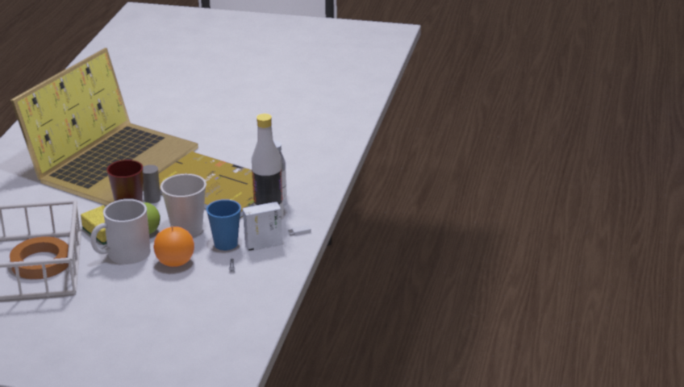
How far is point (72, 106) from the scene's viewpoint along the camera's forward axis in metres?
3.00

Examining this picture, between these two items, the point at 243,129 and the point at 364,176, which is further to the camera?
the point at 364,176

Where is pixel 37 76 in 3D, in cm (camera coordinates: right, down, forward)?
(-115.9, -44.7, 519.8)

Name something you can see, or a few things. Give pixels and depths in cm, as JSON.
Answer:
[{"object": "plug", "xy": [300, 230], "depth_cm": 274.2}, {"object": "cup", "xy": [224, 223], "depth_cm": 265.6}]

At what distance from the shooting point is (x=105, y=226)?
8.626 ft

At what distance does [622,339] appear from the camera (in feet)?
12.20

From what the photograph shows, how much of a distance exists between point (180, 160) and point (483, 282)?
1.28m

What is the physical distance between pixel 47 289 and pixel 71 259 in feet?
0.26

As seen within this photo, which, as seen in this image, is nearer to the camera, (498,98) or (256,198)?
(256,198)

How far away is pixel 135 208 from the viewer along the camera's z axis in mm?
2686

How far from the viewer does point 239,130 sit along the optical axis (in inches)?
123.34

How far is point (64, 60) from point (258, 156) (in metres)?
2.80

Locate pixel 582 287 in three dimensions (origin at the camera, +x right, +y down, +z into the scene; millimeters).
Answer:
(694, 271, 3933)

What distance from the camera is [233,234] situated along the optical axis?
268.1 centimetres

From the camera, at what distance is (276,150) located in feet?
8.92

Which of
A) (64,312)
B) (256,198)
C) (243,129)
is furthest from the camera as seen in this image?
(243,129)

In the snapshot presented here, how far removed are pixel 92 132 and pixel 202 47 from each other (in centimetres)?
56.7

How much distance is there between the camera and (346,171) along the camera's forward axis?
296.2 cm
